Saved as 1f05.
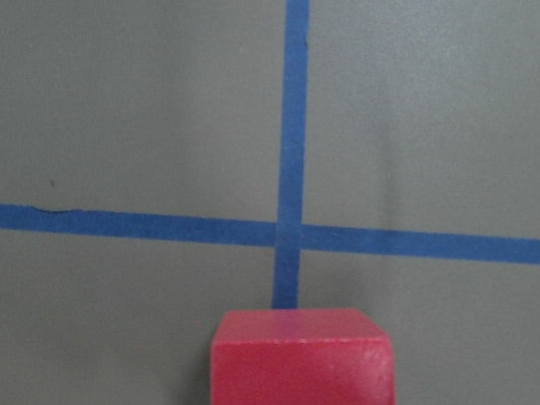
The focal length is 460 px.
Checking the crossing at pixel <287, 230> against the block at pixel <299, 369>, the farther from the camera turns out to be the crossing.
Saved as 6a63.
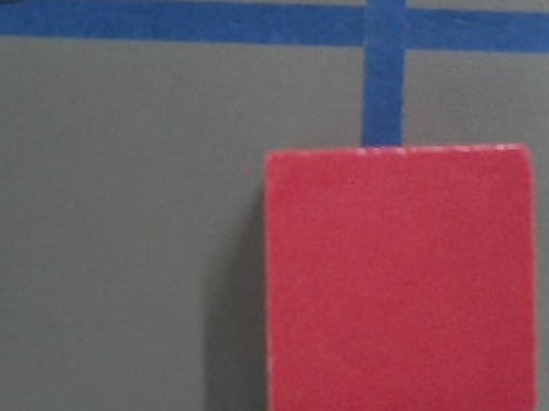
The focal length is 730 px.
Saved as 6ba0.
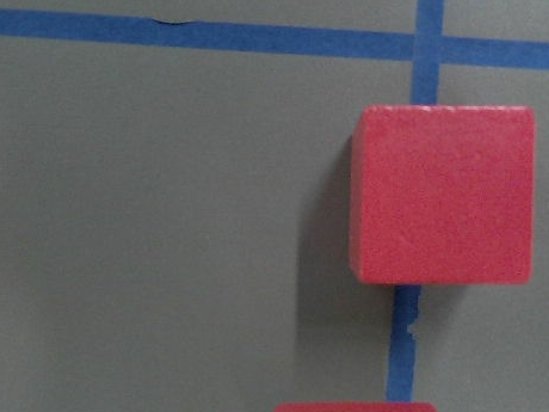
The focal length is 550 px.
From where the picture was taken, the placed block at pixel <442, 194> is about 0.155 metres away.
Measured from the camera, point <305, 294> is 0.207 metres away.
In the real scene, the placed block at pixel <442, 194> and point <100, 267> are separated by 0.132 metres, point to point.
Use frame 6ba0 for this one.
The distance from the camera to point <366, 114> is 0.158 metres.
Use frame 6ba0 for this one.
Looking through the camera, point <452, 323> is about 0.201 metres away.
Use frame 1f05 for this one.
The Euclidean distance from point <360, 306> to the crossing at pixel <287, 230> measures 0.041 metres.
